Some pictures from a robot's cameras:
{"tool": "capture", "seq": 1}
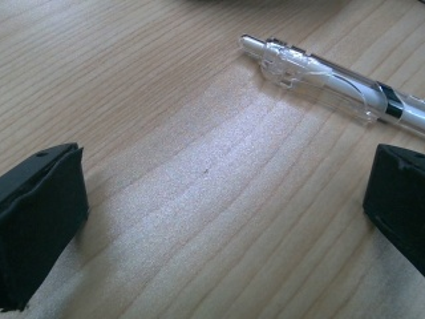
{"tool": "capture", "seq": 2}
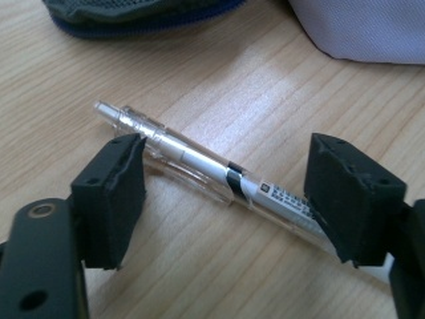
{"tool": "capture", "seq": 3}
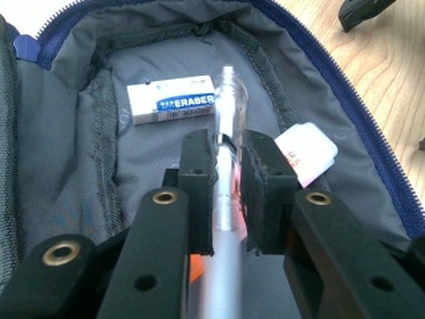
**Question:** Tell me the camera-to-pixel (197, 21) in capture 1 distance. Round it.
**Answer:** Its depth is about 13cm.

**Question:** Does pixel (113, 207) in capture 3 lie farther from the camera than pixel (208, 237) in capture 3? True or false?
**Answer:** true

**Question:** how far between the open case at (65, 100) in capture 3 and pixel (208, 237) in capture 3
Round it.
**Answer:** Estimated: 10cm.

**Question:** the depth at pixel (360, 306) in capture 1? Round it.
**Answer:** 9cm or so.

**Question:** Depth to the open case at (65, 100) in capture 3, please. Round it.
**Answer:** Depth: 13cm.

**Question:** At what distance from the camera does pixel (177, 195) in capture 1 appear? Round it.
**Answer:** 10cm or so.

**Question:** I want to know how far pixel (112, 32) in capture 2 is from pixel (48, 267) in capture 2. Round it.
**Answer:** Just about 10cm.

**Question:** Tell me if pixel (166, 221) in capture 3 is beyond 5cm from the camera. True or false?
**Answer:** true

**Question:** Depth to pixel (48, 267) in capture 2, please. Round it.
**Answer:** It's 5cm away.

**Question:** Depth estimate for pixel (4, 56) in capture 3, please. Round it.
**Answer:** Maybe 11cm.

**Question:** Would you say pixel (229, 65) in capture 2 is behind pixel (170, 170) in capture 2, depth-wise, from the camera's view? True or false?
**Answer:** true

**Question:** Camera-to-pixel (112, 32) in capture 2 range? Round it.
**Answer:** I'd say 12cm.

